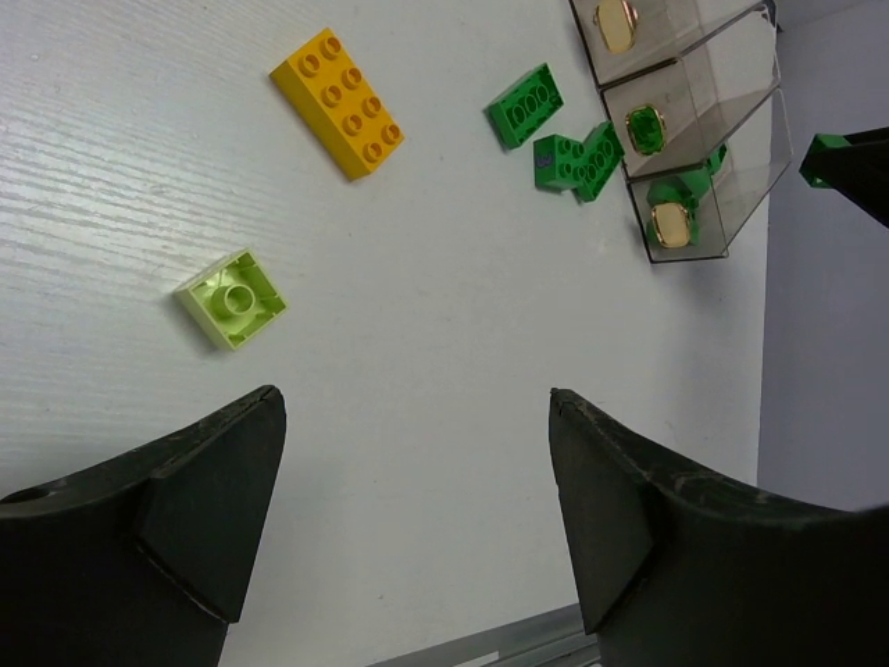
> camera fixed. does the lime brick at (234,298) move left or right to get centred horizontally?
Right.
> For reaching the lime brick at (234,298), does the orange-yellow brick at (339,103) go up or down in the picture?
Down.
> Moving left or right — which one takes the gripper away from the orange-yellow brick at (339,103)?
Right.
